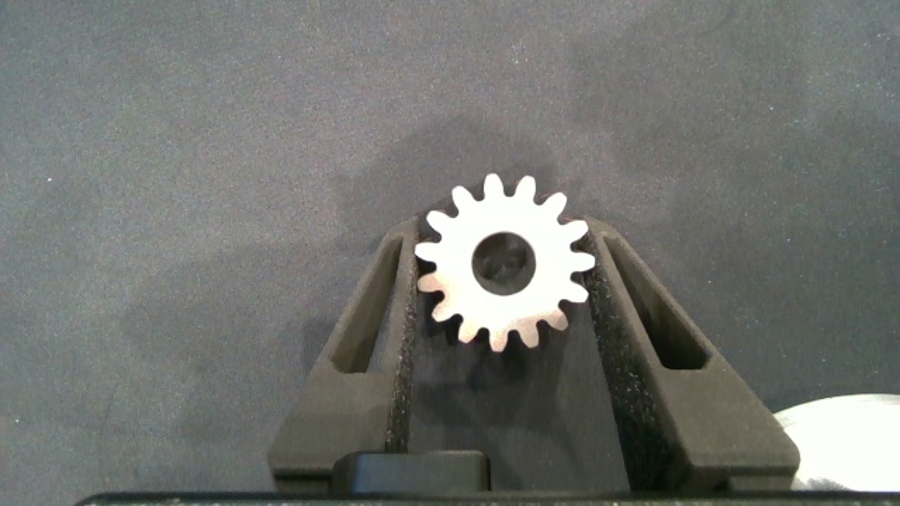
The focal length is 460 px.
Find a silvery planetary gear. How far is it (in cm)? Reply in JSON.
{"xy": [498, 215], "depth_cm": 10.4}
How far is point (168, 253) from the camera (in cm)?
13.7
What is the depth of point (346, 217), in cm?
13.3
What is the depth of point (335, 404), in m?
0.07
